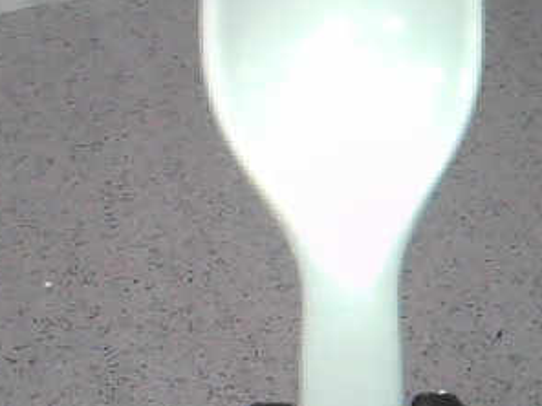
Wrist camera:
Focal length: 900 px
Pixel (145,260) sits 54 centimetres from the camera.
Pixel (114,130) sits 61 centimetres from the camera.
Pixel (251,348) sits 50 centimetres from the camera.
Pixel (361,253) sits 12 centimetres from the camera.
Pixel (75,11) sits 70 centimetres from the camera.
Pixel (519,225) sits 56 centimetres from the camera.
